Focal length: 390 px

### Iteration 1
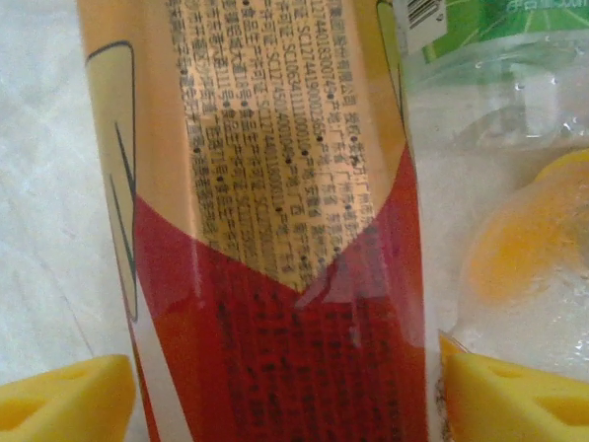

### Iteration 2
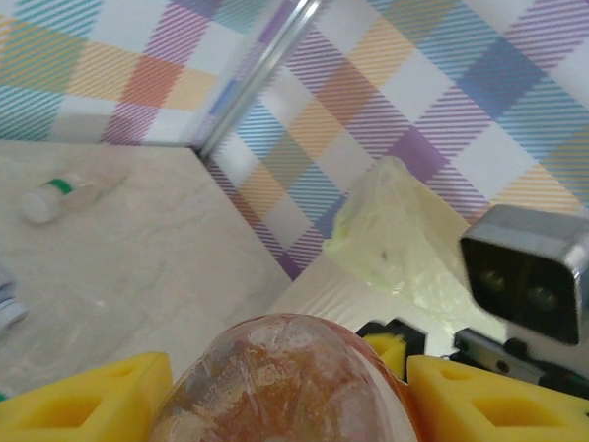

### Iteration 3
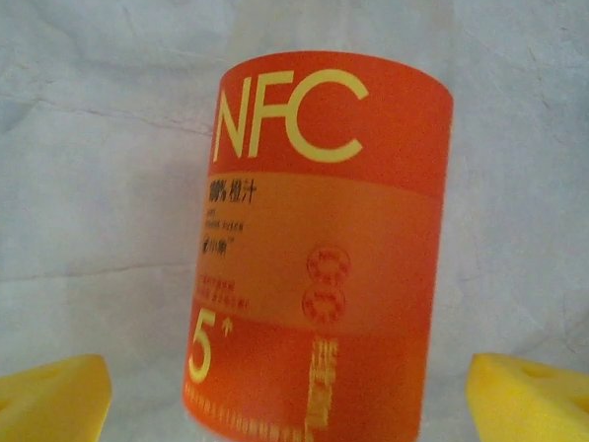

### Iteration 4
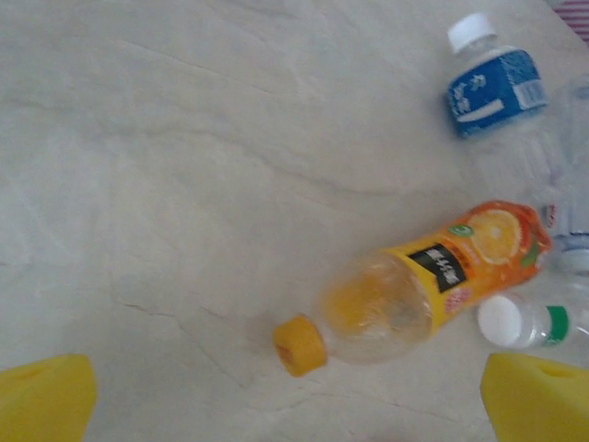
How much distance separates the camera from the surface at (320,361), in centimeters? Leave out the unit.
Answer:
20.6
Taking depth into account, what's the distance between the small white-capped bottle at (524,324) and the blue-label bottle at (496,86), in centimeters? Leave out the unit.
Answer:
17.4
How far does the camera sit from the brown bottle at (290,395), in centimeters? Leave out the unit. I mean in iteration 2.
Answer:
6.7
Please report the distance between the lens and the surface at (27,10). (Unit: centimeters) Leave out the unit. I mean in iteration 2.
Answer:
42.4
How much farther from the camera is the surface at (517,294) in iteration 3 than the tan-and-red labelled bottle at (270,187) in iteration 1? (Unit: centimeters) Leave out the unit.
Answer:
9.1
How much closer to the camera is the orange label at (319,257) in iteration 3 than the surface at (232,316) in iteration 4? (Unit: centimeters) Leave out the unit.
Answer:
16.7
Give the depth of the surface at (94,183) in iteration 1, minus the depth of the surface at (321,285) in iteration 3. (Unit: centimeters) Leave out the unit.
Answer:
4.6
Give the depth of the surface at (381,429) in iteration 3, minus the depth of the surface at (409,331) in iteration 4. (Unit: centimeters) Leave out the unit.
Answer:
-15.7
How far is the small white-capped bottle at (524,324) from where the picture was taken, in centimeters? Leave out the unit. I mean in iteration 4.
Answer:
26.9
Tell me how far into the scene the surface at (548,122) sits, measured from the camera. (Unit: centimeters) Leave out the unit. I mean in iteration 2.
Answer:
57.3
